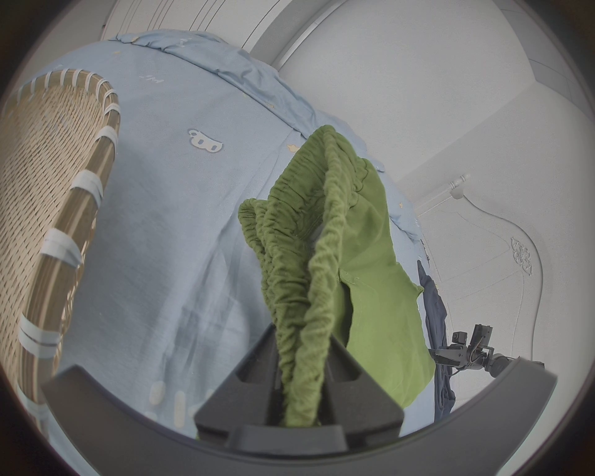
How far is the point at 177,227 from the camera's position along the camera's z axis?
10.8 cm

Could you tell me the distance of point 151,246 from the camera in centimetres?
9.0

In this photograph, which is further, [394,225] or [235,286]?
[394,225]

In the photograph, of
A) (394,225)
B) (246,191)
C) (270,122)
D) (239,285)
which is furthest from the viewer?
(394,225)

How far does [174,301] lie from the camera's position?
8.5 cm

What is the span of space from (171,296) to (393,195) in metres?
0.71

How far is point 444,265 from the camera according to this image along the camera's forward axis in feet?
2.51

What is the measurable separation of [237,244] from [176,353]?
9.7 cm

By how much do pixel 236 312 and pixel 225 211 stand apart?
0.09 metres

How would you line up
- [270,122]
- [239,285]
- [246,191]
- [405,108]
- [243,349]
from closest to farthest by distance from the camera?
[243,349] < [239,285] < [246,191] < [270,122] < [405,108]

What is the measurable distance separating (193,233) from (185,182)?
5.6 centimetres

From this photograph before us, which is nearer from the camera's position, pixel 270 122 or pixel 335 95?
pixel 270 122

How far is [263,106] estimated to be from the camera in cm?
33.9

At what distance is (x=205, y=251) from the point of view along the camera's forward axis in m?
0.12

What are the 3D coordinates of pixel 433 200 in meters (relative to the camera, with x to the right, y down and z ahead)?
(1.050, -0.296, 0.991)

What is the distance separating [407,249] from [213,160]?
0.71 m

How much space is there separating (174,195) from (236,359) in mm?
142

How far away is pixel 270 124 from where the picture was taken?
0.30 m

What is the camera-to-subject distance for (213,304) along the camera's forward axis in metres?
0.10

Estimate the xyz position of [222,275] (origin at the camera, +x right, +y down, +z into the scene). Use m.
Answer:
(-0.058, 0.029, 0.118)

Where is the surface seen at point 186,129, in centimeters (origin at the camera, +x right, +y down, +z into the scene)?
(-14.1, -13.9, 15.4)

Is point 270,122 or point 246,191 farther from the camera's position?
point 270,122

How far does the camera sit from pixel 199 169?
0.14 metres
